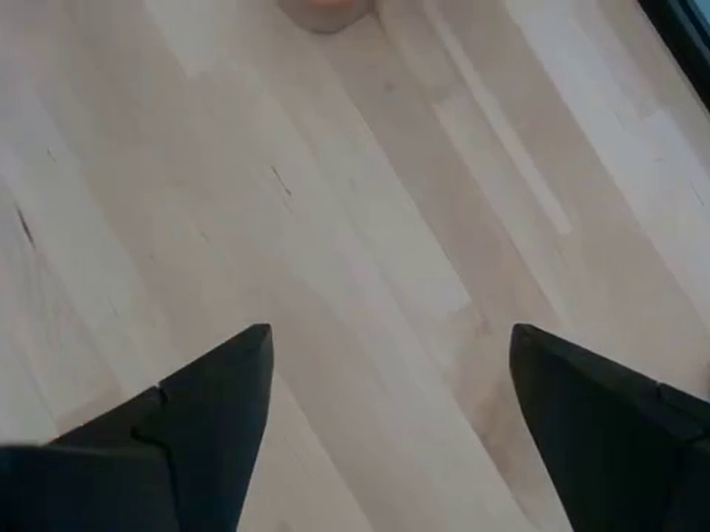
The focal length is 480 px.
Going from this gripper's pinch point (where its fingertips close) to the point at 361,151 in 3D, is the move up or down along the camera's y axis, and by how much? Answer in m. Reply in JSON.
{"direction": "up", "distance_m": 0.100}

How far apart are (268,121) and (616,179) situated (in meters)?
0.26

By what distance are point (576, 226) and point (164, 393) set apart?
34.1 centimetres

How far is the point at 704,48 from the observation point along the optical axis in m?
0.36

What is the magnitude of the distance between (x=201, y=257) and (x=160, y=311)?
0.04 m

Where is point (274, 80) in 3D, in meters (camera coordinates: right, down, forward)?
(-0.058, -0.133, 0.341)

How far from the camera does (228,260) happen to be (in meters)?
0.33

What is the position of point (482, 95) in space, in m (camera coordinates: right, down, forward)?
(0.095, -0.126, 0.354)

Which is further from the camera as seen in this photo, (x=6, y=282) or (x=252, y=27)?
(x=252, y=27)

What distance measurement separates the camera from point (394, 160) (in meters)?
0.34

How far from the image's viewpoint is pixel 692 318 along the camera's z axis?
0.35 metres

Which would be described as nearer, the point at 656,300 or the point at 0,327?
the point at 0,327

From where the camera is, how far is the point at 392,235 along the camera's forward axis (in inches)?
13.30

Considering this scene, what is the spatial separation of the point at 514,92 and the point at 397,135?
3.76 inches

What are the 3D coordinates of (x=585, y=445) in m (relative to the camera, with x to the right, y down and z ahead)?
(0.038, 0.030, 0.079)

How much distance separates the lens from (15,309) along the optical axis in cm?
31.0

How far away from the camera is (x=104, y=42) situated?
13.10 inches

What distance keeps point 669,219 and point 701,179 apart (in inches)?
1.67

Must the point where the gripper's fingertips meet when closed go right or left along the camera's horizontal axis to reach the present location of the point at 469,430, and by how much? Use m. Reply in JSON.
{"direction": "right", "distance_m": 0.069}

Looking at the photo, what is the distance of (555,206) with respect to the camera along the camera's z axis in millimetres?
350

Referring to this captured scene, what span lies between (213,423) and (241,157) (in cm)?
28.6

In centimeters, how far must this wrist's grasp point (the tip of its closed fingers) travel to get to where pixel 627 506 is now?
5.2

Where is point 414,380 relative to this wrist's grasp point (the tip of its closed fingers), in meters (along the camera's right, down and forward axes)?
(0.031, 0.060, 0.220)

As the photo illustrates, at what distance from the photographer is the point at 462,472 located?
1.070ft
